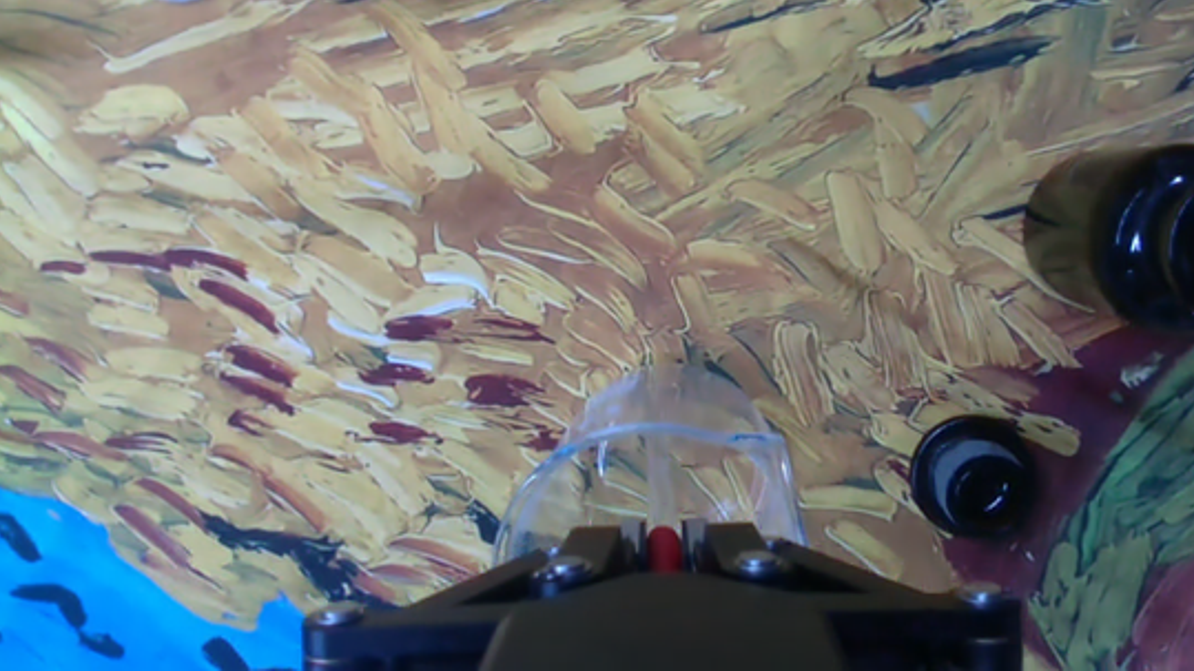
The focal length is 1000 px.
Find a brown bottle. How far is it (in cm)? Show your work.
Location: (1177, 238)
Edges: (1177, 145), (1177, 328)
Apparent size = 328 - 145 = 183 px
Actual size ~ 5.2 cm
Depth = focal length * actual size / apparent size = 1000 * 5.2 / 183 = 28.4 cm
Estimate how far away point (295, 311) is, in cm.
37.5
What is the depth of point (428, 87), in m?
0.366
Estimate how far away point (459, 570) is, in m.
0.381
